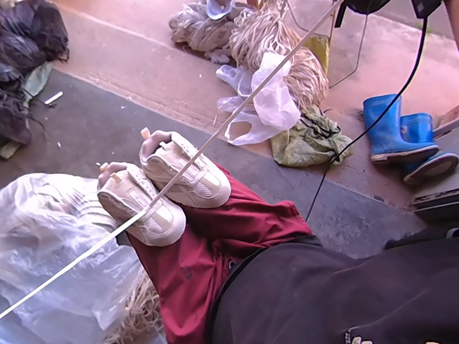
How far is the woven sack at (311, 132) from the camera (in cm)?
103.9
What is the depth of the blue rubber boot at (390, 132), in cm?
101.3
